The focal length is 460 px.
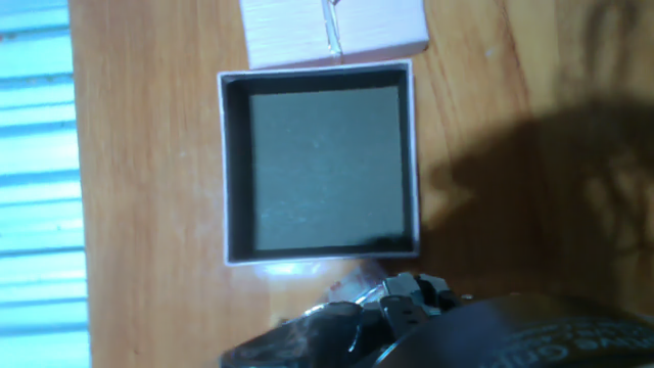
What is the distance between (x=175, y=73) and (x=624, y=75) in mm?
402

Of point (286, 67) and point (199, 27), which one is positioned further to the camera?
point (199, 27)

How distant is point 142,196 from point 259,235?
0.366 feet

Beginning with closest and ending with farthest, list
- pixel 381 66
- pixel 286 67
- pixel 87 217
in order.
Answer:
pixel 381 66, pixel 286 67, pixel 87 217

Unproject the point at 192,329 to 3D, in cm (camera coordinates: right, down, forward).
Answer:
(-12.6, 12.7, 41.5)

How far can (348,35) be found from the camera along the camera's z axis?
1.259 feet

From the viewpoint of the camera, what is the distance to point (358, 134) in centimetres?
41.2

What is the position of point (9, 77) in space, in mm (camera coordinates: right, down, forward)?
(-298, -101, 425)

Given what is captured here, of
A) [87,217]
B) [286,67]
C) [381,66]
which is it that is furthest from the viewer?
[87,217]

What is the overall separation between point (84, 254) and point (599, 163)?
467 millimetres

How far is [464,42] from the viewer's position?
0.414m

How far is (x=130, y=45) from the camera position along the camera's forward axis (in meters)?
0.422

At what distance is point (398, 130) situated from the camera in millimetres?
411

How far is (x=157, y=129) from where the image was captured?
1.377ft

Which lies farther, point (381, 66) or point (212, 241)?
point (212, 241)

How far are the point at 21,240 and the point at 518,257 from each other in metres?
0.447

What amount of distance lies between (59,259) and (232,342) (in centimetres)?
17.4

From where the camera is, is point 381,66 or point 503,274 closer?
point 381,66

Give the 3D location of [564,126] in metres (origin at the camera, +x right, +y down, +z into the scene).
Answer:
(0.204, -0.054, 0.411)

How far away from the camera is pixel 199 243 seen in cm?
41.7

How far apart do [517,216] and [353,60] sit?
7.83 inches

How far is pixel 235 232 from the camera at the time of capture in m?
0.363

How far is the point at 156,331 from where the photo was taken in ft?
1.364
